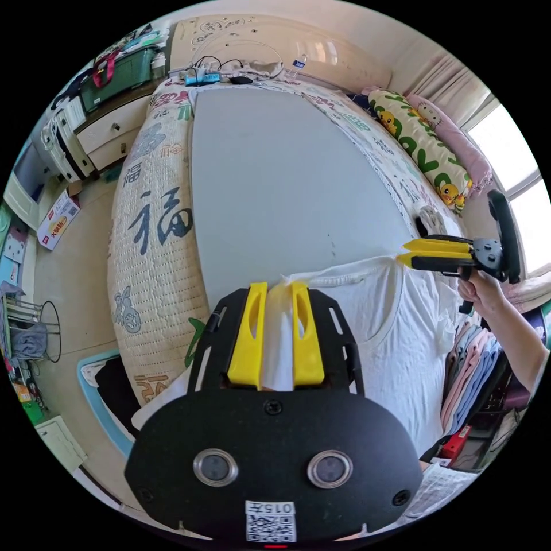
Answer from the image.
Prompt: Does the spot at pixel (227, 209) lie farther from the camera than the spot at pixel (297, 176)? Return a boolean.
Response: False

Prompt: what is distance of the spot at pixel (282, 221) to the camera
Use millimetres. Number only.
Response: 193

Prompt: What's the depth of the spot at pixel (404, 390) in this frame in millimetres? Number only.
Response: 174

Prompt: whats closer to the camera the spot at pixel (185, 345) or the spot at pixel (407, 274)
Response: spot at pixel (185, 345)

